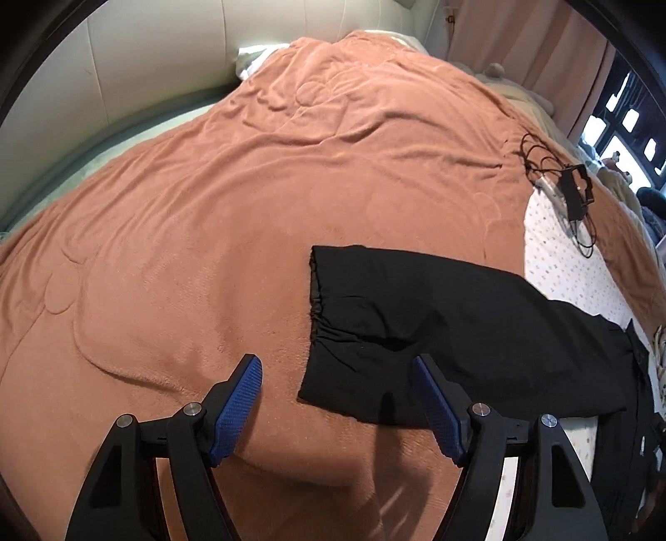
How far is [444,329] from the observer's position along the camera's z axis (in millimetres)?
149

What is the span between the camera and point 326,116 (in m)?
0.286

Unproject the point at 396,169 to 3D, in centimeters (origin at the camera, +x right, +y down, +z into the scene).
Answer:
(7.5, -14.4, 27.9)

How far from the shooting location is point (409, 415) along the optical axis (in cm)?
12.7

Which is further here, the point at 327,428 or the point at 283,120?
the point at 283,120

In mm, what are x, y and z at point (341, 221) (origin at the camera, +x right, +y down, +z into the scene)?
(5, -57, 211)

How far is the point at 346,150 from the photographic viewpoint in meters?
0.278

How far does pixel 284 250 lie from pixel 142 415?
0.143m

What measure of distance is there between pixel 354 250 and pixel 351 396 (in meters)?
0.101

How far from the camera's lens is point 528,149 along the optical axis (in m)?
0.349

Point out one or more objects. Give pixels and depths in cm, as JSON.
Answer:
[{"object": "orange blanket", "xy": [250, 187], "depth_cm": 20.5}]

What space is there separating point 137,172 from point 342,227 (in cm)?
23.0

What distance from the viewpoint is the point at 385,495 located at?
0.103m

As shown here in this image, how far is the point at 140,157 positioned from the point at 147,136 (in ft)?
0.294

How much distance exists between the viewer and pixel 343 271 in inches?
6.64

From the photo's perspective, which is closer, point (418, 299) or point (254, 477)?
point (254, 477)

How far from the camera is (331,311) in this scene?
149mm

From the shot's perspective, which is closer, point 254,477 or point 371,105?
point 254,477
